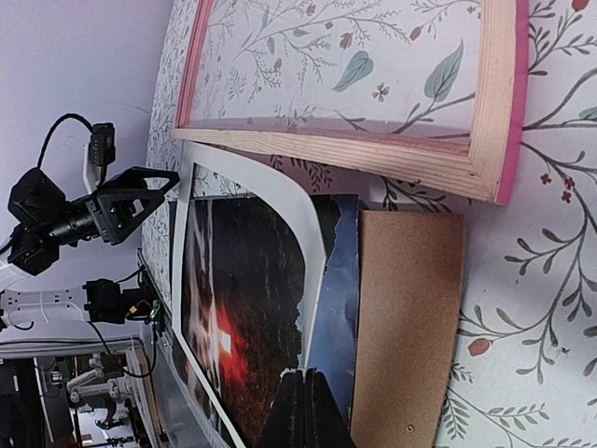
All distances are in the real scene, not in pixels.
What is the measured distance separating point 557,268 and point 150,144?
0.73 metres

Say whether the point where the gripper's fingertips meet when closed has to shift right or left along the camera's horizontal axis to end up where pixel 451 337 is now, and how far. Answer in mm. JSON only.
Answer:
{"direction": "right", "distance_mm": 64}

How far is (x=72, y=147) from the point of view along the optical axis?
24.52 inches

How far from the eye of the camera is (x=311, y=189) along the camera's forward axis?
0.20 m

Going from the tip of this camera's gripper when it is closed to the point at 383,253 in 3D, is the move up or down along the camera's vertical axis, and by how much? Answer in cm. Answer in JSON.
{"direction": "up", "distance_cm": 3.7}

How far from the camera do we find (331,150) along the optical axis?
162 millimetres

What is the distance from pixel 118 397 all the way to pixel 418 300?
1600 mm

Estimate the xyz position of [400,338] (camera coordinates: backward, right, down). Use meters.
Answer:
(-0.143, 0.049, 0.056)

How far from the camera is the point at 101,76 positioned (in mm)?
615

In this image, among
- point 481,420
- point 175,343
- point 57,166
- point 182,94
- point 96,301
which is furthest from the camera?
point 57,166

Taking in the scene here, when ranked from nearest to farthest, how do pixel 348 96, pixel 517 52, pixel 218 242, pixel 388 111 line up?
pixel 517 52, pixel 388 111, pixel 348 96, pixel 218 242

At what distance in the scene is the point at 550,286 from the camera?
9.2 centimetres

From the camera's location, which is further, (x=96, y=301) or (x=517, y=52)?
(x=96, y=301)

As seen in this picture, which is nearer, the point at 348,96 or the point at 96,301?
the point at 348,96

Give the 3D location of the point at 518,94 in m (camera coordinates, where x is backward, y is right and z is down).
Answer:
(-0.090, 0.079, -0.046)

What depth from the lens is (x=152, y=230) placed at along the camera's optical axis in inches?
24.41

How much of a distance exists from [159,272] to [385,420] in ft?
1.77

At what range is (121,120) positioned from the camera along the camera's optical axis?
681 millimetres

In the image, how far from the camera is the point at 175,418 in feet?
1.91

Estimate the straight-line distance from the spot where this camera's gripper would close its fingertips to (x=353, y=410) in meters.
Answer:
0.10

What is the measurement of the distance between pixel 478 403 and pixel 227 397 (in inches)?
11.28

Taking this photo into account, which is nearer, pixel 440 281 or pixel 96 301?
pixel 440 281

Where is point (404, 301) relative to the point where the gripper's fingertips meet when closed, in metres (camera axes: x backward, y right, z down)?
(-0.048, 0.048, -0.015)

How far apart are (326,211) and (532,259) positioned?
4.39 inches

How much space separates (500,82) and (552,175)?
0.04 metres

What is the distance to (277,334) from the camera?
0.23 meters

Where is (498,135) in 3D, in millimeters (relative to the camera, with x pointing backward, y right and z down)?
(-93, 69, -30)
